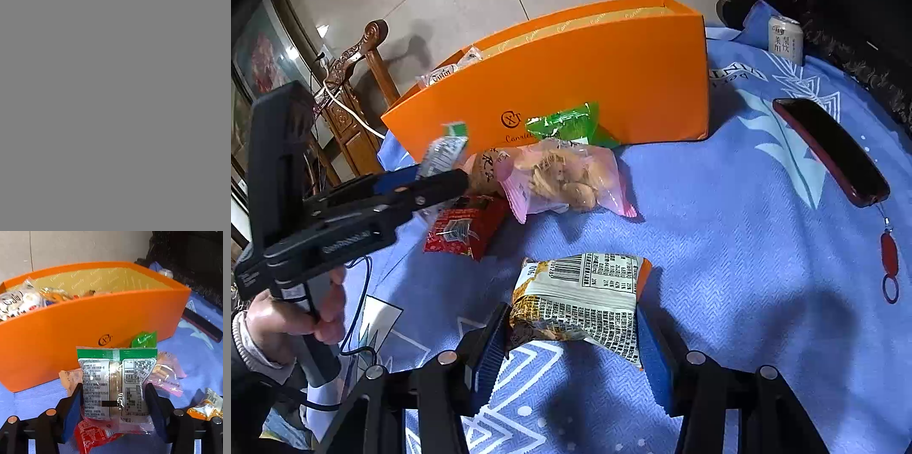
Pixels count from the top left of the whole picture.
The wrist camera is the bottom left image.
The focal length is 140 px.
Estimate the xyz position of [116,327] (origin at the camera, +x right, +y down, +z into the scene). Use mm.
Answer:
(6, -20, 179)

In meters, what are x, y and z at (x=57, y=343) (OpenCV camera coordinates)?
(-0.062, 0.000, 0.148)

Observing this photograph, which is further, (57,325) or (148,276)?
(148,276)

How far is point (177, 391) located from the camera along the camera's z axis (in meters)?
0.14

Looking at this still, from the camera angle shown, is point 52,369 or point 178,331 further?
point 178,331

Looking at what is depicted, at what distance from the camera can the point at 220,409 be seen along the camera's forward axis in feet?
0.36

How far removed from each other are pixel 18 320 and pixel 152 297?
0.537ft

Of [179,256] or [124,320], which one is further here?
[179,256]

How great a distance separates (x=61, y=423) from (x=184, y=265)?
2.167 feet

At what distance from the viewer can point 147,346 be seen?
192 mm

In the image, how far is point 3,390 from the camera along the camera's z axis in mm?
162

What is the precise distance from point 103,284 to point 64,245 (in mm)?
230

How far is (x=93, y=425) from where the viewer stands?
4.09 inches

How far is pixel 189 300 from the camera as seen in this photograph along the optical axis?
45.2cm

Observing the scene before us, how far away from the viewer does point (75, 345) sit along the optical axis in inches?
6.51

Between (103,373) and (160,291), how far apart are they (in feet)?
0.45

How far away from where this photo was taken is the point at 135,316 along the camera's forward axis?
0.602 ft

